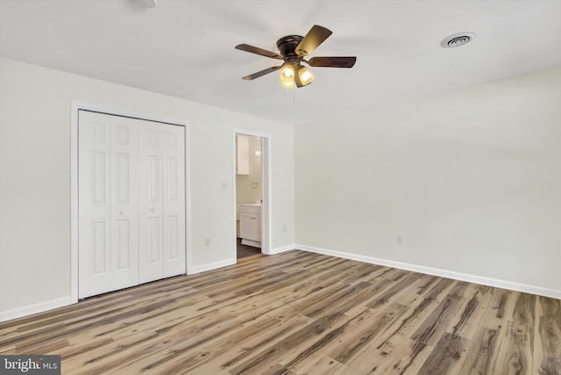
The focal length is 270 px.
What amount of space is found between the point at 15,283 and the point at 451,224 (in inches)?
192

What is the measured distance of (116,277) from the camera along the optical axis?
3266mm

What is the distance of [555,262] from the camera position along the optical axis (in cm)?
295

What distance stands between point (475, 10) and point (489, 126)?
1865 millimetres

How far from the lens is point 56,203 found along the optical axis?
2.85 m

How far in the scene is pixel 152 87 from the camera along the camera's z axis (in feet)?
11.1

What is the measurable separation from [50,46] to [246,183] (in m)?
5.25

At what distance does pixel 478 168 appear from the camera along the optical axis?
340 cm

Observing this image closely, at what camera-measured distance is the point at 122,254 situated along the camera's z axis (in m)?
3.32

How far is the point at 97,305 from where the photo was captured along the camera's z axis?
9.45 feet

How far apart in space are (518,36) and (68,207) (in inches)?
179

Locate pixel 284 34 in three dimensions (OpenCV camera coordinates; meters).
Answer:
(0.03, -1.25, 2.25)

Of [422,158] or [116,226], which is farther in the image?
[422,158]

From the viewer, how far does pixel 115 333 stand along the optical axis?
2.32 m

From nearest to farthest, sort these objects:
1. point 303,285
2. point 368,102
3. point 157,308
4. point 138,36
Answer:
point 138,36 < point 157,308 < point 303,285 < point 368,102

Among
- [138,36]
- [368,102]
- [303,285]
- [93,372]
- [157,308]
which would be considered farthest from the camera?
[368,102]

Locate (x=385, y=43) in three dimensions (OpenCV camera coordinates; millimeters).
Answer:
(918, -1260, 2400)

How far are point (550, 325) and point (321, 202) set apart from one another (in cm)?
326

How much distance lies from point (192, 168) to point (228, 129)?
902 millimetres

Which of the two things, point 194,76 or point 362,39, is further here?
point 194,76

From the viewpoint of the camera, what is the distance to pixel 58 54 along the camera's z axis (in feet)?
8.33

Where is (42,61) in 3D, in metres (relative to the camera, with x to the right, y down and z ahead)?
(-2.30, -1.22, 2.65)
